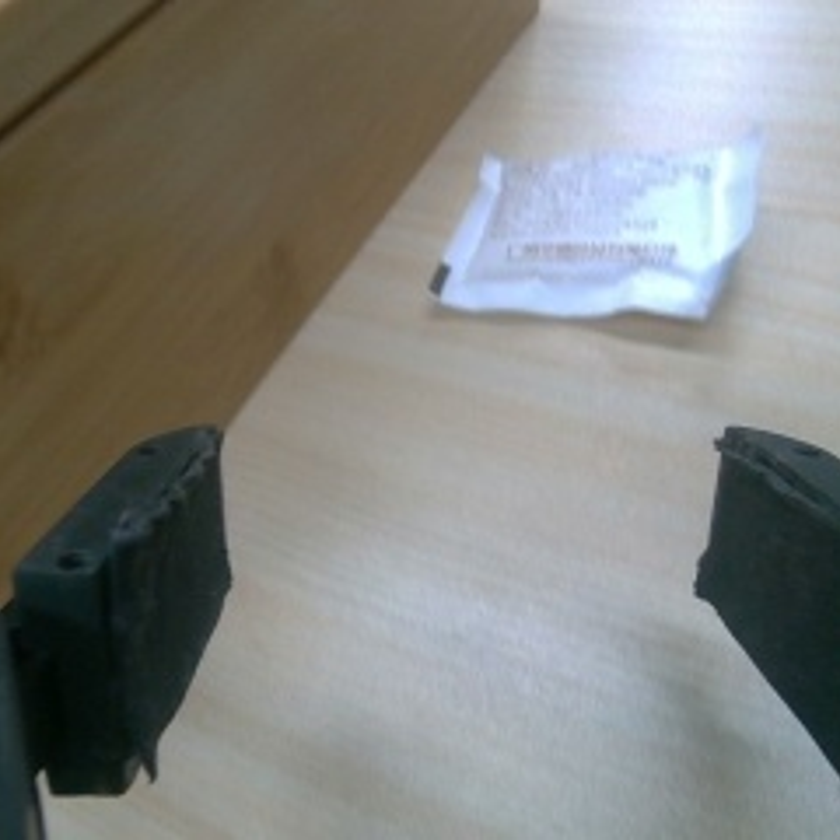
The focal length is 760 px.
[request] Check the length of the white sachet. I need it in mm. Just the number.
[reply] 63
